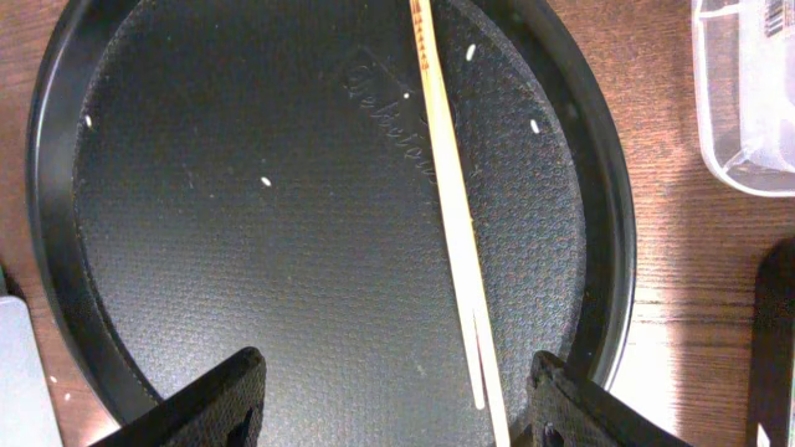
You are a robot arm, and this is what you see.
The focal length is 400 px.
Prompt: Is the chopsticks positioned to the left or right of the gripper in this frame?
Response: right

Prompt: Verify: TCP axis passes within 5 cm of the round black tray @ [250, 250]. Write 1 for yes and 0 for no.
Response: 0

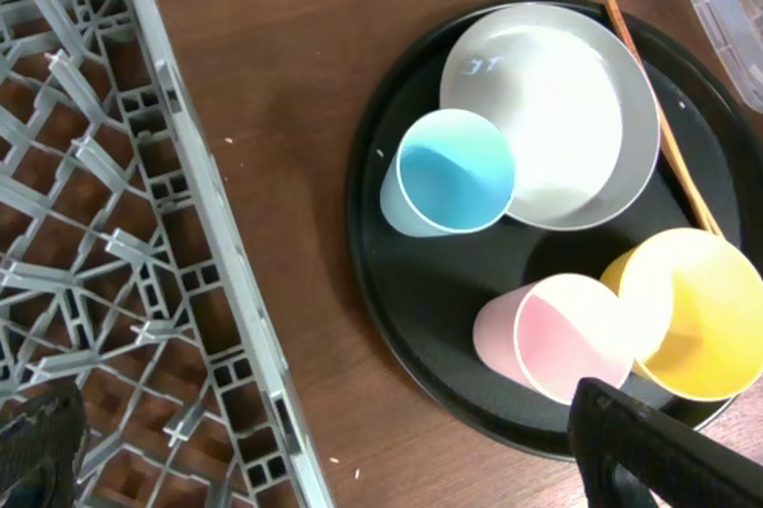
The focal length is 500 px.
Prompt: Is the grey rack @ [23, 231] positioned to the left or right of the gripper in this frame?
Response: left

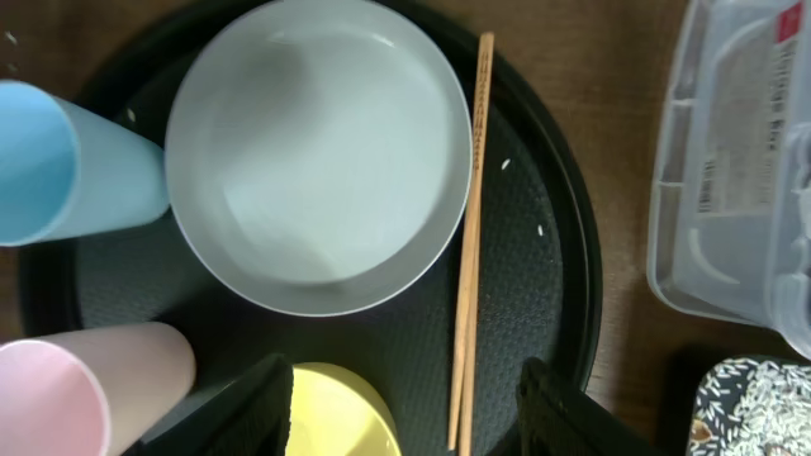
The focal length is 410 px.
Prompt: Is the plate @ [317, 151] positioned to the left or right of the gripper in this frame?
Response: left

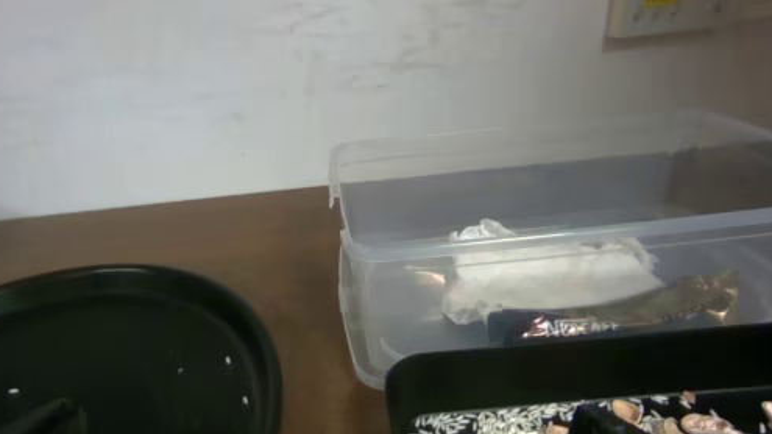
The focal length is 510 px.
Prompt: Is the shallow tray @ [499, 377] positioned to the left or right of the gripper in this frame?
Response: right

